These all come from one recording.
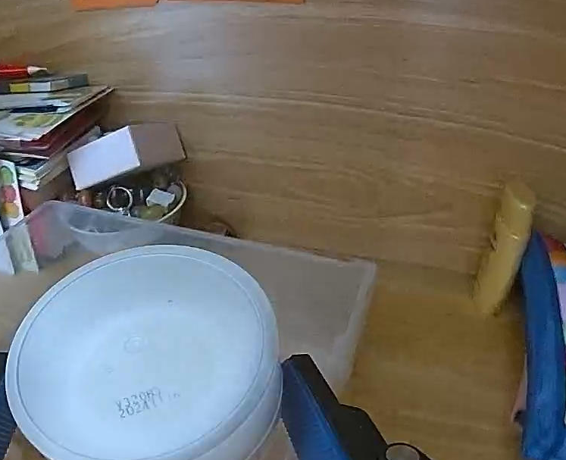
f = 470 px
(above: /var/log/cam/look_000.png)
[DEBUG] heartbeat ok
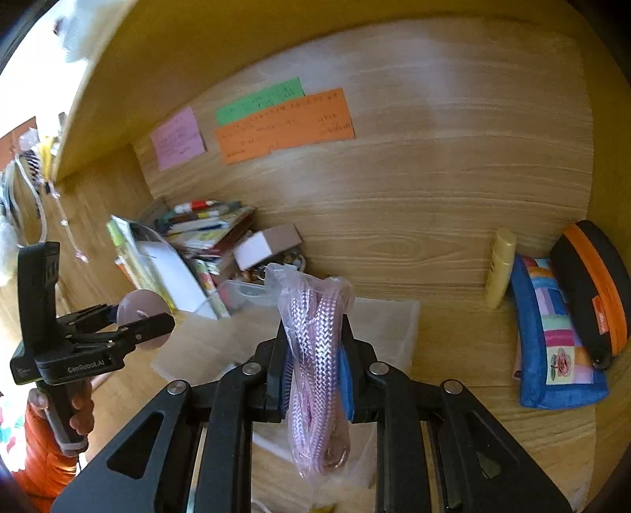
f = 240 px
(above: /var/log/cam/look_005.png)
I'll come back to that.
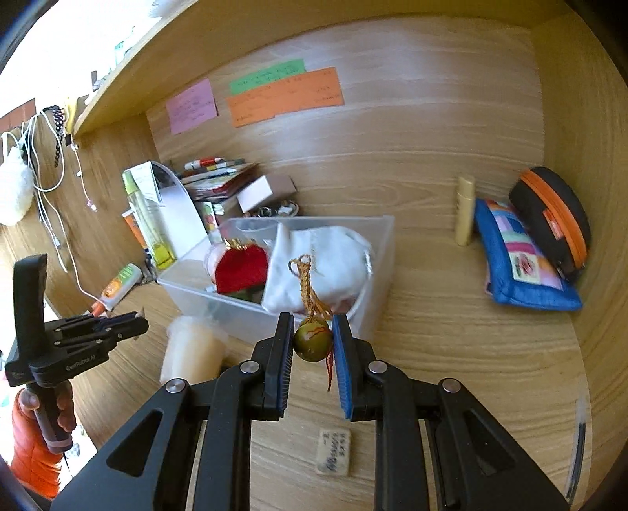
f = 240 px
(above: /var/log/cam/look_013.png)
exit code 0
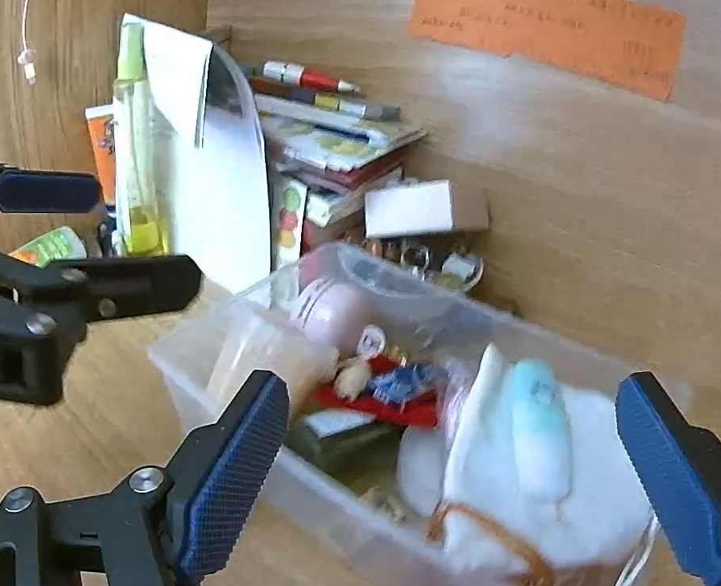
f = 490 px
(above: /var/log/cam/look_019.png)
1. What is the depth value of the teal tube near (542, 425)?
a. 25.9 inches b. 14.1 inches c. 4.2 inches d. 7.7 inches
d
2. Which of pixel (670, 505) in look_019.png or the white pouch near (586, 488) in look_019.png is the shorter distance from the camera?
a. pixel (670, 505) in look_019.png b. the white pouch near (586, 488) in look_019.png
a
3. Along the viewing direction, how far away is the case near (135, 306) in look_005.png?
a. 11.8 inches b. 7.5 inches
b
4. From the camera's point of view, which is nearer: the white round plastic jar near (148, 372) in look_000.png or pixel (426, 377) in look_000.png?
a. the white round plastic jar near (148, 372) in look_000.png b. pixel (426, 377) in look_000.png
a
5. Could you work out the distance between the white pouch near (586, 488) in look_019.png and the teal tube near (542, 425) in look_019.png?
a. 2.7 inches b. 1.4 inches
b
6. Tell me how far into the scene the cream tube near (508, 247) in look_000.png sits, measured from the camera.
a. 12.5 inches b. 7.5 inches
a
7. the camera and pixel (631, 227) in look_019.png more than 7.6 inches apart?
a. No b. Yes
b
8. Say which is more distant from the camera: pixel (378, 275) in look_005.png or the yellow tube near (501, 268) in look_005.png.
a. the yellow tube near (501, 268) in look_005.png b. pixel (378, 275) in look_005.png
b
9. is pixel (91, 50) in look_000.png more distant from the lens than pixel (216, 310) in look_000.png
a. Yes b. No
a
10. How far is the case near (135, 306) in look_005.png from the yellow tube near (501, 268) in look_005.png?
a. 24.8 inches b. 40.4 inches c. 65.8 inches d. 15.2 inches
d
